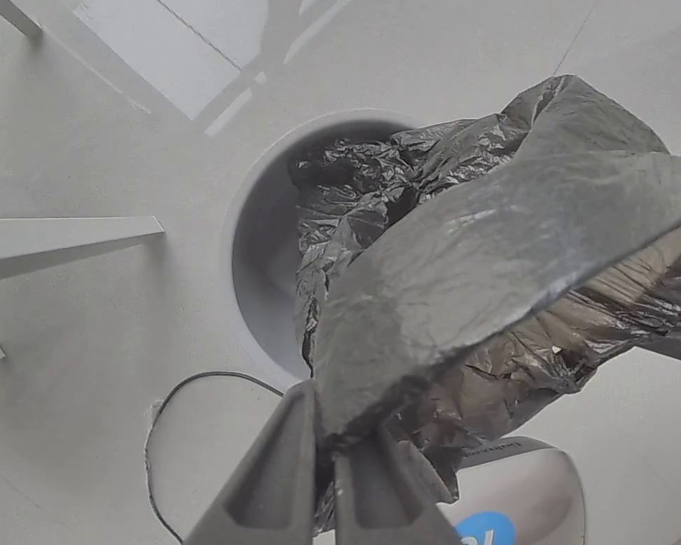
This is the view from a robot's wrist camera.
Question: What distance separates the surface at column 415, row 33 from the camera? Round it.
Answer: 0.48 m

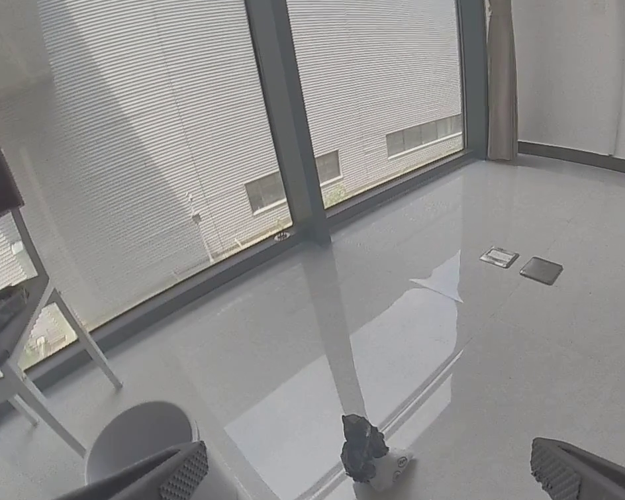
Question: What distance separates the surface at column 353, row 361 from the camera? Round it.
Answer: 0.88 m

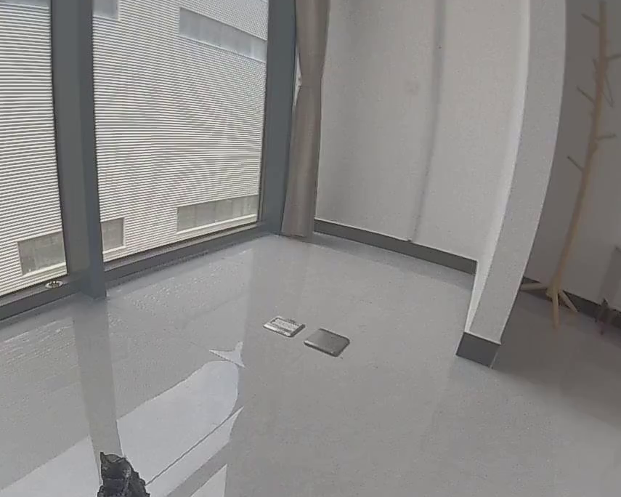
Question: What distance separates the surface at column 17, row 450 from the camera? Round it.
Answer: 0.54 m

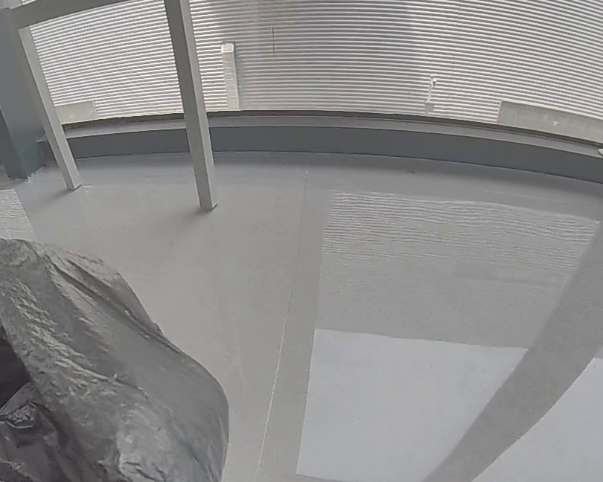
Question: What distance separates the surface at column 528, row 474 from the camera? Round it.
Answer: 0.31 m

